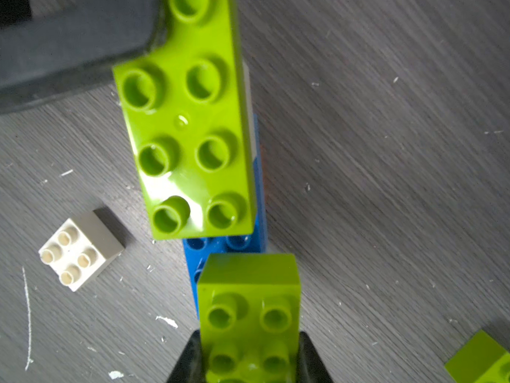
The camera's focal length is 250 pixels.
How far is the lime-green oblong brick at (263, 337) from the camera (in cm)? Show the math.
Actual size ~ 2.9 cm
Opposite edges: (200, 337), (299, 337)
Size in the image = 299 - 200 = 99 px
Depth = focal length * actual size / size in the image = 250 * 2.9 / 99 = 7.3 cm
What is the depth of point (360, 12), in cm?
13.0
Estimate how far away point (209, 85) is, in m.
0.059
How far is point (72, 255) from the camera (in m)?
0.147
